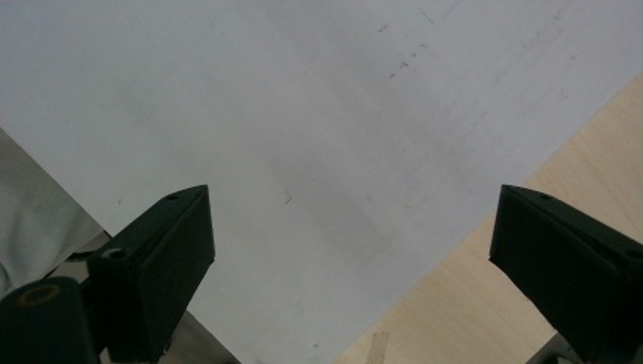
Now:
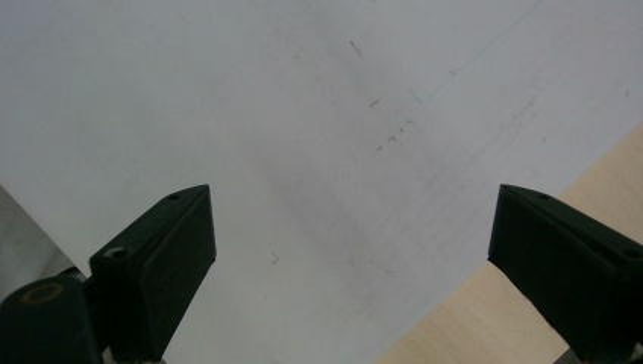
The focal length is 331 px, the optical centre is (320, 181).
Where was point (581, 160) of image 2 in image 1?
[617, 76]
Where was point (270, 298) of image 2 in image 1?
[286, 238]
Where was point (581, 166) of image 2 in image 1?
[617, 82]
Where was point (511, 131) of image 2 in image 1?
[536, 49]
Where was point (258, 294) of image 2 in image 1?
[273, 236]
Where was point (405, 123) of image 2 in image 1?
[418, 47]
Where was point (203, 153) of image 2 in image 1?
[207, 91]
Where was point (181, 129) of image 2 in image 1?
[182, 67]
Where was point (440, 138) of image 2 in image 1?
[457, 61]
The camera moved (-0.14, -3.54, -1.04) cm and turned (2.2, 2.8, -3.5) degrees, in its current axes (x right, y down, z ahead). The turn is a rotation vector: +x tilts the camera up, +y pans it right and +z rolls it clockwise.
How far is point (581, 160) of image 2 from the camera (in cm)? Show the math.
Same point in image 1: (617, 76)
Lens distortion: small
With the camera's turn undone = (617, 76) rotated by (-2.2, -2.8, 3.5) degrees = (591, 111)
Shift in y = 111 − 160 = -49 px
Pixels from centre = 111 − 181 = -70 px
Depth = (focal length × move down − pixels from centre × move ahead) / shift = (331 × (-3.54) − (-70) × (-1.04)) / (-49) = (-1171.74 − 72.8) / (-49) = -1244.54 / (-49) = 25.4 cm
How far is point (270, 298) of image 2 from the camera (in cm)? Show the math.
Same point in image 1: (286, 238)
Lens distortion: small
With the camera's turn undone = (286, 238) rotated by (-2.2, -2.8, 3.5) degrees = (265, 249)
Shift in y = 249 − 298 = -49 px
Pixels from centre = 249 − 181 = 68 px
Depth = (focal length × move down − pixels from centre × move ahead) / shift = (331 × (-3.54) − 68 × (-1.04)) / (-49) = (-1171.74 − (-70.72)) / (-49) = -1101.02 / (-49) = 22.5 cm
